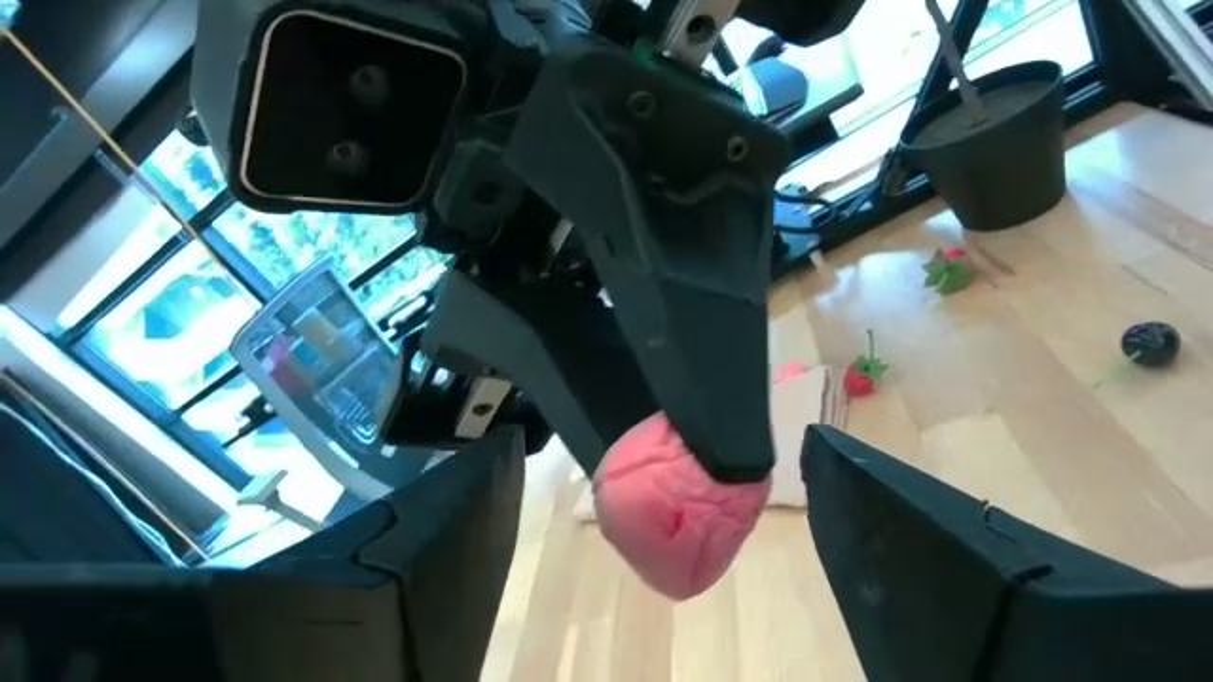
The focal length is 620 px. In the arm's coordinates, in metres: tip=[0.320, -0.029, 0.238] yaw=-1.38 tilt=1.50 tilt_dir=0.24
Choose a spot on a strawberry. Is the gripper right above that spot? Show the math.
Strawberry: at (869, 368)
Spot straight below the gripper: (668, 453)
Offset right in the image ~ 0.074 m
Offset up in the image ~ 0.324 m
Image right, in the arm's axes = (cos(yaw), sin(yaw)) = (cos(-1.38), sin(-1.38)) = (0.190, -0.982)
Image up, in the arm's axes = (-sin(yaw), cos(yaw)) = (0.982, 0.190)
Move = offset right * image right + offset up * image up = 0.074 * (0.190, -0.982) + 0.324 * (0.982, 0.190) = (0.332, -0.011) m
Target = tip + move = (0.320, -0.029) + (0.332, -0.011) = (0.652, -0.040) m
Distance to move = sqrt(0.332**2 + (-0.011)**2) = 0.332 m
Lined up (within 0.02 m)? 0.332 >= 0.02, so no
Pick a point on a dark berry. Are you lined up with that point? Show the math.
Dark berry: at (1151, 338)
Spot straight below the gripper: (668, 453)
Offset right in the image ~ 0.201 m
Offset up in the image ~ 0.219 m
Image right, in the arm's axes = (cos(yaw), sin(yaw)) = (cos(-1.38), sin(-1.38)) = (0.190, -0.982)
Image up, in the arm's axes = (-sin(yaw), cos(yaw)) = (0.982, 0.190)
Move = offset right * image right + offset up * image up = 0.201 * (0.190, -0.982) + 0.219 * (0.982, 0.190) = (0.253, -0.156) m
Target = tip + move = (0.320, -0.029) + (0.253, -0.156) = (0.573, -0.185) m
Distance to move = sqrt(0.253**2 + (-0.156)**2) = 0.297 m
Lined up (within 0.02 m)? 0.297 >= 0.02, so no
